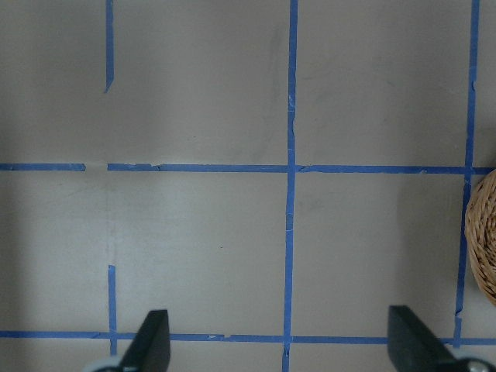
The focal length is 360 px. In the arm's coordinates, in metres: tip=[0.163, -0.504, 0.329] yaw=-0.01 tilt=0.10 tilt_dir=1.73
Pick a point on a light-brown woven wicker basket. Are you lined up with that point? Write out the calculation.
Light-brown woven wicker basket: at (481, 208)
Spot straight below the gripper: (263, 225)
Offset right in the picture: about 0.250 m
Offset up in the picture: about 0.022 m
Picture right, in the arm's axes = (cos(yaw), sin(yaw)) = (cos(-0.01), sin(-0.01)) = (1.000, -0.010)
Picture up, in the arm's axes = (-sin(yaw), cos(yaw)) = (0.010, 1.000)
Move = offset right * picture right + offset up * picture up = 0.250 * (1.000, -0.010) + 0.022 * (0.010, 1.000) = (0.250, 0.019) m
Target = tip + move = (0.163, -0.504) + (0.250, 0.019) = (0.413, -0.485) m
Distance to move = sqrt(0.250^2 + 0.019^2) = 0.251 m
Lined up (within 0.02 m)? 0.251 >= 0.02, so no
